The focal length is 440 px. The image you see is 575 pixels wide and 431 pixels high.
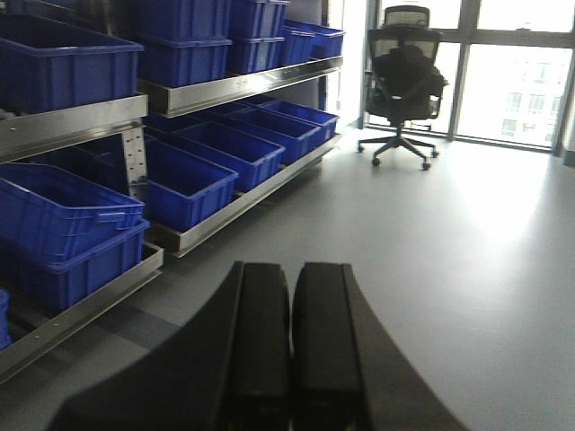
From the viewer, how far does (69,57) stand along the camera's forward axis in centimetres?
110.5

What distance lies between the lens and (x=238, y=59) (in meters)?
2.00

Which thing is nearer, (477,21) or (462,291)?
(462,291)

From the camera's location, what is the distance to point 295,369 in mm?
82

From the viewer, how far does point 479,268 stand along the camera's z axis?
1.99 meters

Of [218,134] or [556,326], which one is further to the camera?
[218,134]

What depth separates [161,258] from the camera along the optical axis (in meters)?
1.61

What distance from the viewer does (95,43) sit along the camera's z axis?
1.33 m

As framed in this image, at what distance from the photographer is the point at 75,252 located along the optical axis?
1.23 metres

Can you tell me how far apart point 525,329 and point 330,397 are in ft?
5.97

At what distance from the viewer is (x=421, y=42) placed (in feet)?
10.31

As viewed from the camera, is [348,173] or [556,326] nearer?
[556,326]

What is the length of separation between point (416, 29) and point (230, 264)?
7.194 ft

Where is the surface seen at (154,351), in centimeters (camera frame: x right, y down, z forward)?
(-2.3, 2.9, 8.3)

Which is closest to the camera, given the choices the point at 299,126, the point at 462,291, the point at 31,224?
the point at 31,224

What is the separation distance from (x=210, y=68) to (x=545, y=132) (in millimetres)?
3277

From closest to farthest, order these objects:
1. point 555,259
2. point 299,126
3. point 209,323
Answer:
point 209,323 → point 555,259 → point 299,126

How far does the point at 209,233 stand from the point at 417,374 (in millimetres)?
1852

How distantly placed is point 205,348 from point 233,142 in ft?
7.98

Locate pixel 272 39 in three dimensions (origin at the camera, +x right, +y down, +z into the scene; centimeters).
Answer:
(-2.3, -73.8, 209.7)

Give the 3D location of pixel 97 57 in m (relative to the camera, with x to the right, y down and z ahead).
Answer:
(-0.475, -0.366, 1.179)

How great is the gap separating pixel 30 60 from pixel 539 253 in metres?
2.20

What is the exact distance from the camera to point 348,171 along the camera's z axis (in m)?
3.25
